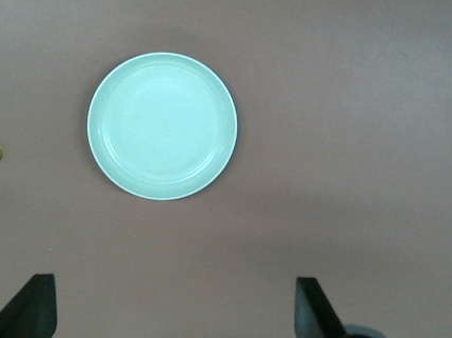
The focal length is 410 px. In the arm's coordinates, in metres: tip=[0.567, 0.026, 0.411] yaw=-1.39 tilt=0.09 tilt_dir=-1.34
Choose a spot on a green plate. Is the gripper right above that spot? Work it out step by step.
Green plate: pixel (162, 125)
Spot straight below the gripper: (168, 148)
Offset right in the picture ≈ -0.008 m
Offset up in the picture ≈ 0.031 m
Picture right, in the arm's axes = (cos(yaw), sin(yaw)) = (cos(-1.39), sin(-1.39)) = (0.180, -0.984)
Picture up, in the arm's axes = (-sin(yaw), cos(yaw)) = (0.984, 0.180)
Move = offset right · picture right + offset up · picture up = -0.008 · (0.180, -0.984) + 0.031 · (0.984, 0.180) = (0.029, 0.013) m
Target = tip + move = (0.567, 0.026) + (0.029, 0.013) = (0.596, 0.039) m
Distance to move = √(0.029² + 0.013²) = 0.032 m
Lined up (within 0.02 m)? 0.032 ≥ 0.02, so no
